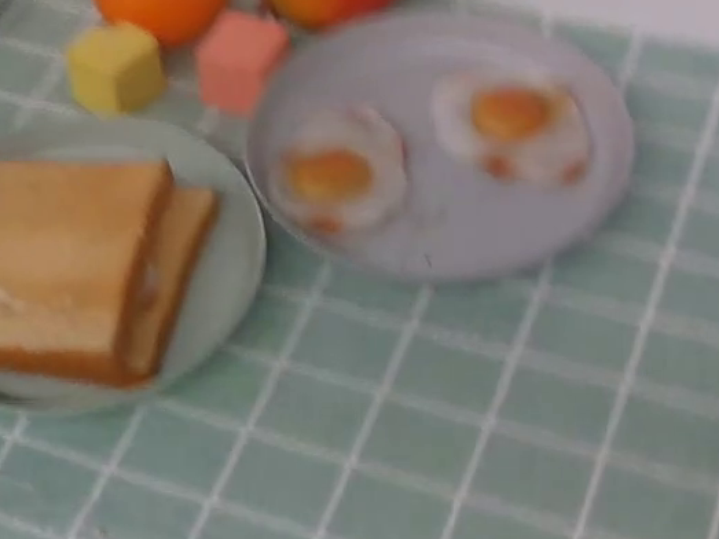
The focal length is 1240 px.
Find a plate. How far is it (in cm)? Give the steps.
Pixel: (476, 230)
Endpoints: (256, 113), (629, 184)
Span in the image = √((629 - 256)² + (184 - 113)²) = 380 px
Physical span ≈ 18.4 cm
Distance = focal length × physical span / span in the image = 1240 × 18.4 / 380 = 60.0 cm
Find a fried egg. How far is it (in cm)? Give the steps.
Pixel: (506, 116)
Endpoints: (434, 120), (588, 134)
Span in the image = √((588 - 434)² + (134 - 120)²) = 155 px
Physical span ≈ 7.5 cm
Distance = focal length × physical span / span in the image = 1240 × 7.5 / 155 = 60.0 cm
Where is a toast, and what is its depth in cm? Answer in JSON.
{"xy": [11, 294], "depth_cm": 54.1}
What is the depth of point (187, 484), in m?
0.529
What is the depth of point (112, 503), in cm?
52.7
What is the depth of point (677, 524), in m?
0.495
